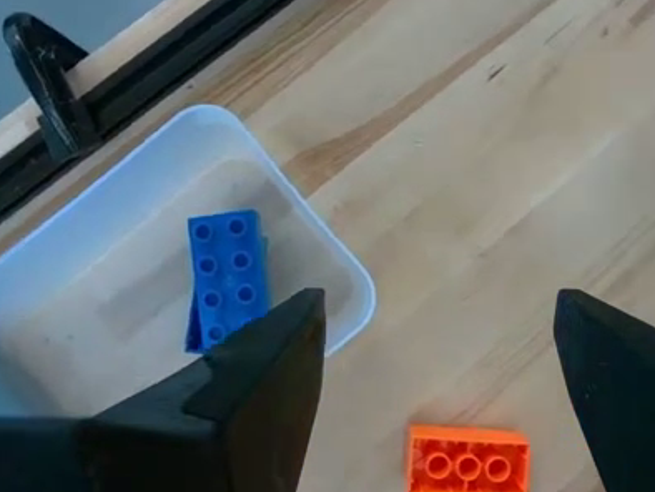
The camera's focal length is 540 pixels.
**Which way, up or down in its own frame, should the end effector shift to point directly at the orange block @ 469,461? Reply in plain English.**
In the tool frame, pointing straight at the orange block @ 469,461 requires the gripper to move down.

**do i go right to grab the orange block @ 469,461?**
yep

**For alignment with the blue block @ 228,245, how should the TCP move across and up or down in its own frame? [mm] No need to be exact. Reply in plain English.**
To center the blue block @ 228,245 on the tool axis, the gripper moves 93 millimeters left and 43 millimeters down.

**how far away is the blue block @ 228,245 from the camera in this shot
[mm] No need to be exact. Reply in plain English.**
The blue block @ 228,245 sits 257 millimeters from the camera.

